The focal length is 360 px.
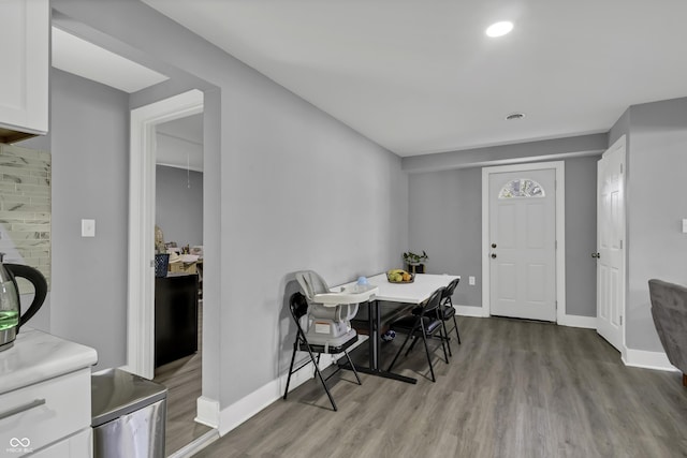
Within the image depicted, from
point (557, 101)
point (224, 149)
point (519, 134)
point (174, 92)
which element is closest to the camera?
point (224, 149)

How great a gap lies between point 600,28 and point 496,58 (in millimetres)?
558

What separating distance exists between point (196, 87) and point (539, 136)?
12.5 feet

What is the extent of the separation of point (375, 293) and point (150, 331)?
182cm

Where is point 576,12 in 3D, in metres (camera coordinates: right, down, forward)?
(1.21, -1.12, 1.85)

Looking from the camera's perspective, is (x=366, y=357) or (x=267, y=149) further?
(x=366, y=357)

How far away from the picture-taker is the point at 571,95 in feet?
9.80

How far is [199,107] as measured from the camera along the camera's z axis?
2.49m

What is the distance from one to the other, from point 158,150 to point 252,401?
13.8 ft

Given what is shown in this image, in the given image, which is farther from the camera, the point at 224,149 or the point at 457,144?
the point at 457,144

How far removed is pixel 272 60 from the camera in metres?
2.36

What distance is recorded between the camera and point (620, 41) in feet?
7.02

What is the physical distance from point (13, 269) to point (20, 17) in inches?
34.8

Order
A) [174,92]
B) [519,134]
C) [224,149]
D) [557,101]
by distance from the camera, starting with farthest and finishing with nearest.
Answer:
1. [519,134]
2. [557,101]
3. [174,92]
4. [224,149]

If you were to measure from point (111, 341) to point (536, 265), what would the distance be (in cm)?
480

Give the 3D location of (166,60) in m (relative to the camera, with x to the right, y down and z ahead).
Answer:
(-0.93, -0.89, 1.87)

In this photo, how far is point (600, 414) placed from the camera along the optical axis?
7.71 ft

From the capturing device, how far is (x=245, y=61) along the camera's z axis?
2.37 metres

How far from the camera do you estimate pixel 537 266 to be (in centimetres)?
473

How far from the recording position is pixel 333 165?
347 centimetres

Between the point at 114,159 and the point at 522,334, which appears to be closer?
the point at 114,159

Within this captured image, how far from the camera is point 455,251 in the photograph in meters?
5.24

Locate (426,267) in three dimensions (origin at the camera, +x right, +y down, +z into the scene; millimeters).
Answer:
(1264, 587, 5414)
